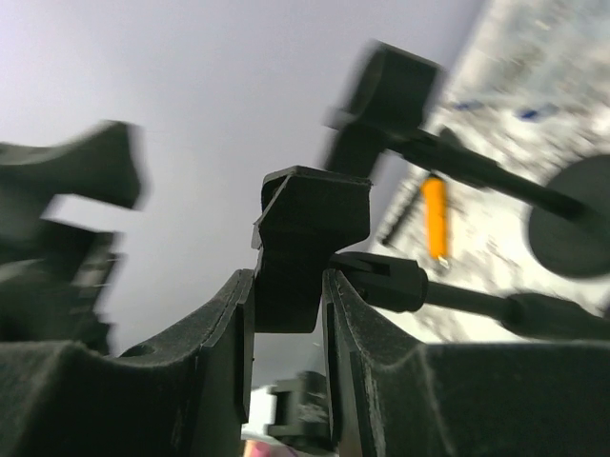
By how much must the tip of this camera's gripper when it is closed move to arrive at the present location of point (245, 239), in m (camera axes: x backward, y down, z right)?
(-0.536, -0.003, -0.107)

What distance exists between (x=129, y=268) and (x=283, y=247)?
640 mm

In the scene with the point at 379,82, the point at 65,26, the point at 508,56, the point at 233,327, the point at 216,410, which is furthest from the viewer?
the point at 65,26

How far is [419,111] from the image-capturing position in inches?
8.06

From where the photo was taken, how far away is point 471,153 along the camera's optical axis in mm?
265

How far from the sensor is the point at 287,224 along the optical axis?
0.392 feet

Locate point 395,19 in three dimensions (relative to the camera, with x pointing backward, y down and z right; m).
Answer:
(-0.572, -0.326, 0.135)

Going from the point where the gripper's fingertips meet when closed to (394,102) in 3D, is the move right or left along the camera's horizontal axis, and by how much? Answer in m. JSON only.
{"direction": "right", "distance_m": 0.053}

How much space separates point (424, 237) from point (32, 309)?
46.1 cm

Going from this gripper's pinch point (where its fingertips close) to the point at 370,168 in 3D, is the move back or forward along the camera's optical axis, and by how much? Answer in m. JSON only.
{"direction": "forward", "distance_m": 0.113}

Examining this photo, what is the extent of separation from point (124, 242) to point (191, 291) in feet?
0.496

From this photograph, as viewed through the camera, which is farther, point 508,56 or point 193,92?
point 193,92

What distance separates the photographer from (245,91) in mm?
581

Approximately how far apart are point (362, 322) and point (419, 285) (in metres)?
0.086

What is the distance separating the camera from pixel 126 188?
0.236 metres

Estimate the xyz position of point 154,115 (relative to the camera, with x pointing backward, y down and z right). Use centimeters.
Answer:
(-57.5, -17.8, -23.6)

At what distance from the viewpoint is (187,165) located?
61.4 cm

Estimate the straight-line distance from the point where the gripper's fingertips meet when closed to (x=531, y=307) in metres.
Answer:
0.128

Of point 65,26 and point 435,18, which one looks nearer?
point 65,26

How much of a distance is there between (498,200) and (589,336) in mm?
242

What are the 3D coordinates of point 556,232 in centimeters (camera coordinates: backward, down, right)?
(-32.2, 0.2, 21.6)

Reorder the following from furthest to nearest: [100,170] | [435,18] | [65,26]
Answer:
[435,18] → [65,26] → [100,170]

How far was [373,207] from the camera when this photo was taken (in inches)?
27.10

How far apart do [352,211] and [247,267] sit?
0.610 metres

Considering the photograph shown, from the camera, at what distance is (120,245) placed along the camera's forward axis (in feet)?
2.176

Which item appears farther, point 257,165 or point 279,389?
point 257,165

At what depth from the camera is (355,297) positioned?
0.358ft
